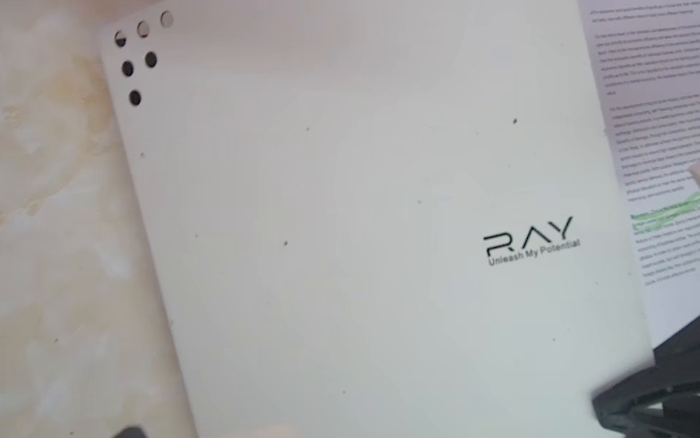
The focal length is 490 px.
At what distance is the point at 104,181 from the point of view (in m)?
0.29

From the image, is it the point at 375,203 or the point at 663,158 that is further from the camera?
the point at 663,158

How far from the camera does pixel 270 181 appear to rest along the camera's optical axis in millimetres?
244

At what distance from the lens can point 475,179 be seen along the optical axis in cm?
21.9

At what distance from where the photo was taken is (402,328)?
0.24m

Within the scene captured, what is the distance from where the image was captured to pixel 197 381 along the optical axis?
277mm

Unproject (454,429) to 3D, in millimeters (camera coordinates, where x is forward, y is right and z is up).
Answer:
(242, 51, -95)

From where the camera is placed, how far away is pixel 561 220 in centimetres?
21.4

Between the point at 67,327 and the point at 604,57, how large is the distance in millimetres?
418

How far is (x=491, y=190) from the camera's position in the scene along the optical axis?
0.716ft

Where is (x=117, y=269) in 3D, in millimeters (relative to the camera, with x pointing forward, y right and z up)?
(294, -133, -26)

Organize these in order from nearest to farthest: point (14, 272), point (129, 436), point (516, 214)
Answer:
1. point (129, 436)
2. point (516, 214)
3. point (14, 272)

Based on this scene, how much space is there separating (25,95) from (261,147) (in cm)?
15.0

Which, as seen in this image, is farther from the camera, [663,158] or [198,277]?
[663,158]

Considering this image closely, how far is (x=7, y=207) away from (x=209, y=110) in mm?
131

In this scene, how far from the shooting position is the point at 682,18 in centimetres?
40.2

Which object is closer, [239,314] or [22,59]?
[239,314]

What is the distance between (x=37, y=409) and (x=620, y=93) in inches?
17.62

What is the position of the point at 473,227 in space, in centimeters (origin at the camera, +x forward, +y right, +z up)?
(22.3, 5.7, -0.3)

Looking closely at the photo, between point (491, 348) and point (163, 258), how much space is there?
174mm

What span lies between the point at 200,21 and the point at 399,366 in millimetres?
187

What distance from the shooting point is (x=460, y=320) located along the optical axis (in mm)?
231

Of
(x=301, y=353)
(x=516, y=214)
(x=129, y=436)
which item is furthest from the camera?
(x=301, y=353)
